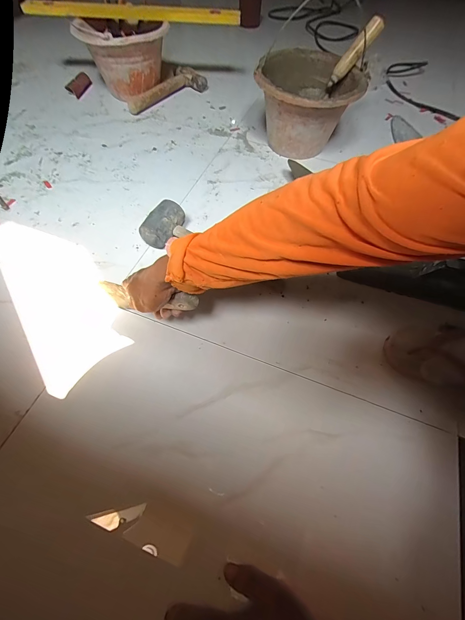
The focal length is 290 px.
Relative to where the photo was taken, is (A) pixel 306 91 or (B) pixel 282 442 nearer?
(B) pixel 282 442

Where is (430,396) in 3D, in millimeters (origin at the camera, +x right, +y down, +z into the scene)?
(311, 136, 452)

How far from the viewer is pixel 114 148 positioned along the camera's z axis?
78.2cm

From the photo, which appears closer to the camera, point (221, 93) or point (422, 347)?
point (422, 347)

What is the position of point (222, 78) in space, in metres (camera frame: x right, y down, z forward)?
(-0.036, -0.829, 1.029)

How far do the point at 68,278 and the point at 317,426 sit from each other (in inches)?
20.02

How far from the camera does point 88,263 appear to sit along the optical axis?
0.566m

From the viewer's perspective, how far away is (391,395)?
450mm

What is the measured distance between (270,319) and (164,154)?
56.9cm

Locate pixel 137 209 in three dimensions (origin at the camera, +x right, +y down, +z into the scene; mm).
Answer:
(-217, -229, 652)

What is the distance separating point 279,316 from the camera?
20.14 inches

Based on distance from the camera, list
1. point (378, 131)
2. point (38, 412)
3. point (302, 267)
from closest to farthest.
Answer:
point (302, 267), point (38, 412), point (378, 131)

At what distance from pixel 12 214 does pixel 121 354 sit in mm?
450

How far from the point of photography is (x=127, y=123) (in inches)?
33.79

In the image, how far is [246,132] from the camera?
84.4 centimetres

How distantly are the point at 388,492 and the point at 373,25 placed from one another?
0.940 meters

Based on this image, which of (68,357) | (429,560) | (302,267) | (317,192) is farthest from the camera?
(68,357)

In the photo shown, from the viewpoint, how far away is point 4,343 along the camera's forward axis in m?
0.474

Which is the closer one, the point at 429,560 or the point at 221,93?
the point at 429,560

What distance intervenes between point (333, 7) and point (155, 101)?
4.283 ft

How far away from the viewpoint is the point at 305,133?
2.304 feet

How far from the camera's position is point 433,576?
1.098 ft

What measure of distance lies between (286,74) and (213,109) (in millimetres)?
243
